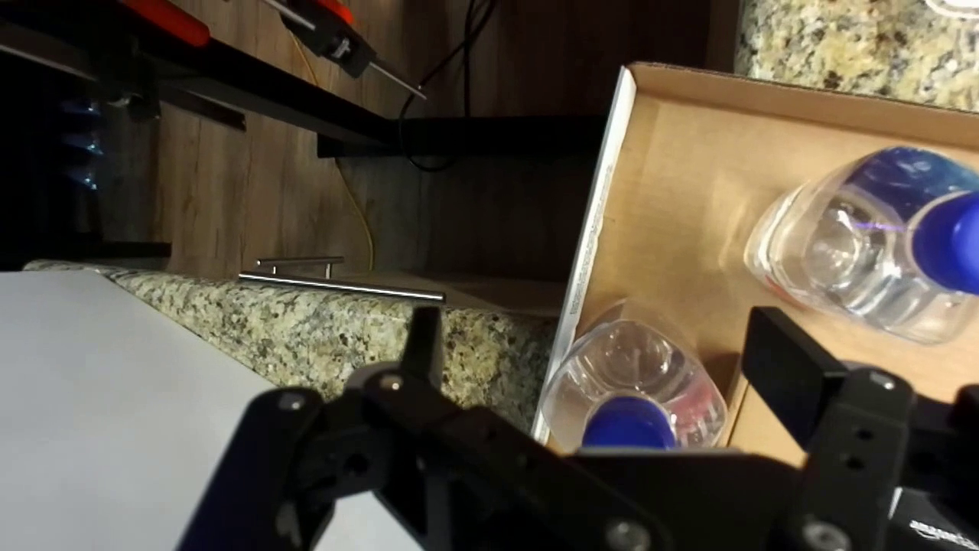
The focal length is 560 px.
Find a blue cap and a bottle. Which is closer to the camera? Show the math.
Blue cap: at (630, 423), depth ≈ 17.8 cm
Bottle: at (861, 249), depth ≈ 20.3 cm
Comparison: 17.8 < 20.3
Closer to the camera: blue cap
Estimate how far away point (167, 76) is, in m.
0.660
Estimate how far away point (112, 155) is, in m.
1.544
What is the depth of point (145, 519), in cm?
25.1
